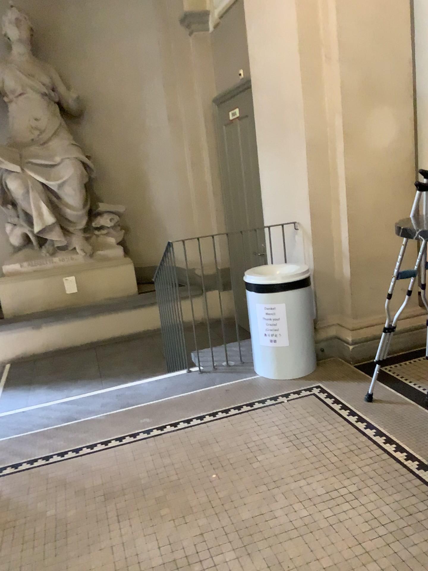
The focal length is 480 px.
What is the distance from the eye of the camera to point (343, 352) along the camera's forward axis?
337 centimetres

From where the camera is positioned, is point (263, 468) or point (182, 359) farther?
point (182, 359)

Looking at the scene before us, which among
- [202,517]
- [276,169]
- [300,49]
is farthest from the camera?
[276,169]

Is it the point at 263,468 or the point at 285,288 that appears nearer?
the point at 263,468

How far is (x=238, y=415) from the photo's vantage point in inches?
112

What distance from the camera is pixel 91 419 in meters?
2.98

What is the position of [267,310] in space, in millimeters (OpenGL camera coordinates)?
(339, -169, -3068)

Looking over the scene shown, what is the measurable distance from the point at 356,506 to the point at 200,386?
152cm

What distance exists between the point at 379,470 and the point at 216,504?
29.7 inches

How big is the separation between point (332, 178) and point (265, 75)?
99 centimetres

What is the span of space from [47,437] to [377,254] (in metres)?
2.46

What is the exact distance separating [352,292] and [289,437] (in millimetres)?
1256

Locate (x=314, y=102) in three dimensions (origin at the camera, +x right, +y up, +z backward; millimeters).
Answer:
(671, 1222, -3217)

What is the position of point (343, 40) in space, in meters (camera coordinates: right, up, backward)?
(0.81, 1.54, -3.02)

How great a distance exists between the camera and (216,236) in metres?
3.46

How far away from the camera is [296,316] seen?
3.16 m

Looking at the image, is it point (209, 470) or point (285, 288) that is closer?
point (209, 470)

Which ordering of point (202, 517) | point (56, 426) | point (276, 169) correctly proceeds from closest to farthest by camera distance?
point (202, 517) → point (56, 426) → point (276, 169)

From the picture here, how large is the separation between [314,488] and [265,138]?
2561 millimetres

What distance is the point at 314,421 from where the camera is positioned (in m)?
2.65

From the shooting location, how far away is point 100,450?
2.64m

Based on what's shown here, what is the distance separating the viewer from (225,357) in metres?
3.68

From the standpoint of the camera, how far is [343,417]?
265 centimetres
